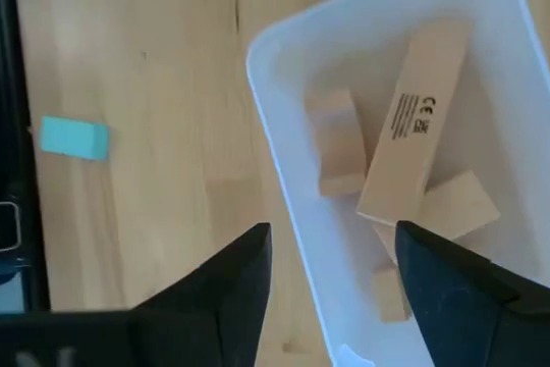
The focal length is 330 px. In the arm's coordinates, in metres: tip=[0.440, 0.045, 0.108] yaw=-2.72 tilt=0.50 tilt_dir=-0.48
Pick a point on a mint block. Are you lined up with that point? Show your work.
Mint block: at (73, 138)
Where the gripper would land: (369, 220)
Offset right in the image: about -0.251 m
Offset up in the image: about 0.061 m
Image right, in the arm's axes = (cos(yaw), sin(yaw)) = (cos(-2.72), sin(-2.72)) = (-0.912, -0.409)
Image up, in the arm's axes = (-sin(yaw), cos(yaw)) = (0.409, -0.912)
Move = offset right * image right + offset up * image up = -0.251 * (-0.912, -0.409) + 0.061 * (0.409, -0.912) = (0.254, 0.047) m
New position = tip + move = (0.440, 0.045) + (0.254, 0.047) = (0.694, 0.092) m
Length of the move = sqrt(0.254^2 + 0.047^2) = 0.258 m
Lined up (within 0.02 m)? 0.258 >= 0.02, so no
